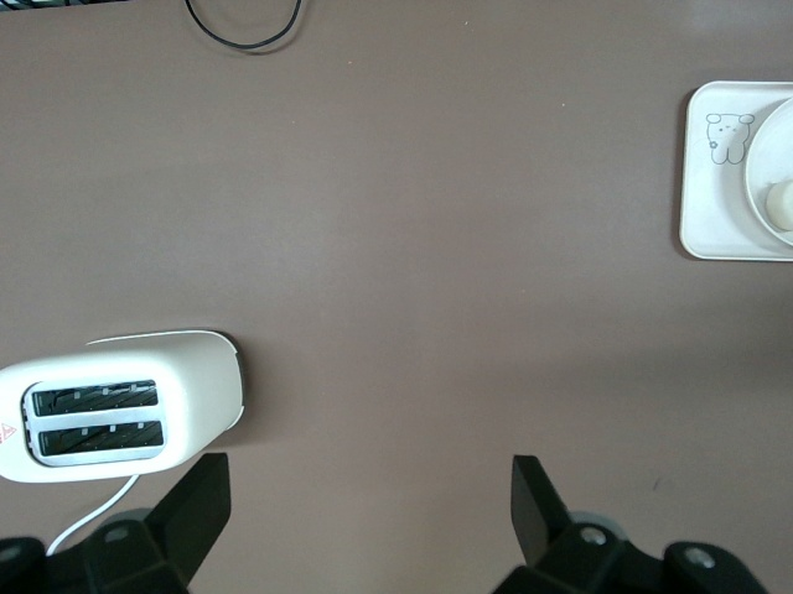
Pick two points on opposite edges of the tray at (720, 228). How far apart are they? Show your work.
Actual size ~ 22.3 cm
Opposite edges: (736, 82), (736, 259)
Size in pixels = 259 - 82 = 177 px
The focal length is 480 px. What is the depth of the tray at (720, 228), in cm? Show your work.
Depth = focal length * actual size / size in pixels = 480 * 22.3 / 177 = 60.5 cm
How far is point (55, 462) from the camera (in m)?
0.494
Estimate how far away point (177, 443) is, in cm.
48.0
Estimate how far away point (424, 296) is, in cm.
62.7
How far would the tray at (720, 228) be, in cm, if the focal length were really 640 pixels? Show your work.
Depth = focal length * actual size / size in pixels = 640 * 22.3 / 177 = 80.6 cm
